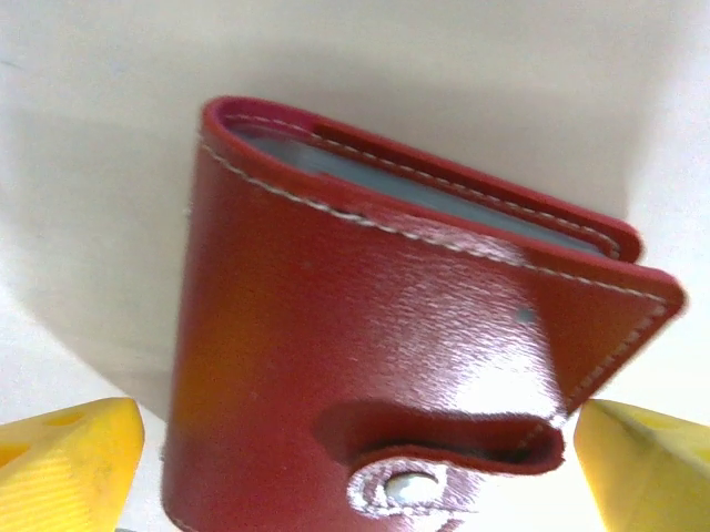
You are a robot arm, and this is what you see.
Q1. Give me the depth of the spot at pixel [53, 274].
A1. Around 9.4 centimetres

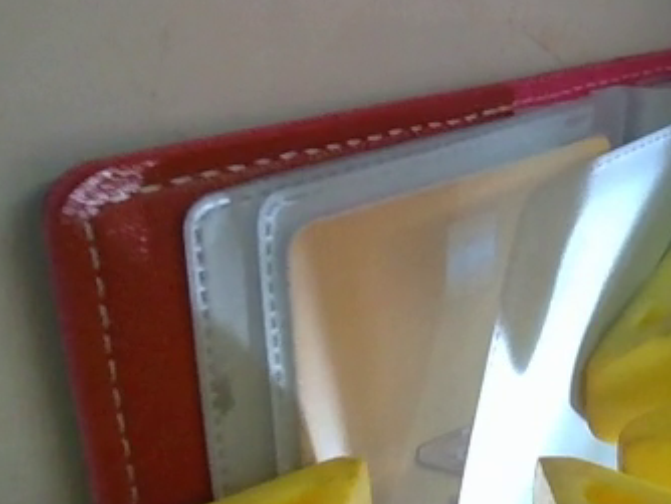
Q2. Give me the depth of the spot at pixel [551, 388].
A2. Around 11.8 centimetres

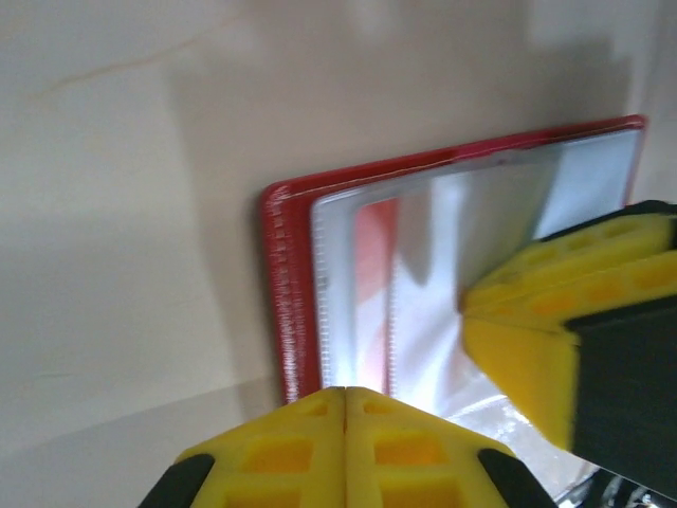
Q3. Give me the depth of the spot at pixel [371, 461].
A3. Around 6.2 centimetres

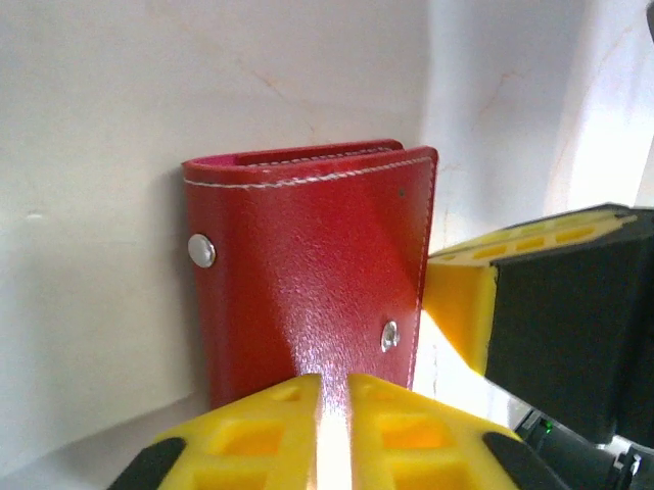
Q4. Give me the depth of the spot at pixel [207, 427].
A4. Around 6.8 centimetres

